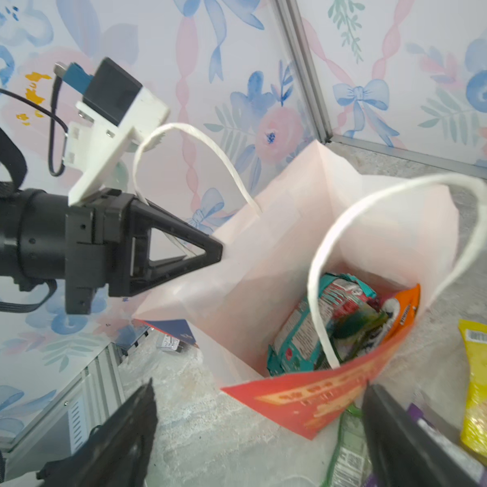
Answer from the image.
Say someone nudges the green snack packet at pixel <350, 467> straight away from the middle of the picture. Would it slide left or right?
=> right
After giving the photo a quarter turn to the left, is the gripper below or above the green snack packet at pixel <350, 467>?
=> below
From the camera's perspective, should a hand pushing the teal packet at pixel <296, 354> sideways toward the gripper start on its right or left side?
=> right
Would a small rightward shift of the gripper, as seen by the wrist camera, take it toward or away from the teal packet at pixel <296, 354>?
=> toward
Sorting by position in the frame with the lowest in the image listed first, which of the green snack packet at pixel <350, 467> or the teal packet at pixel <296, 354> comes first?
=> the green snack packet
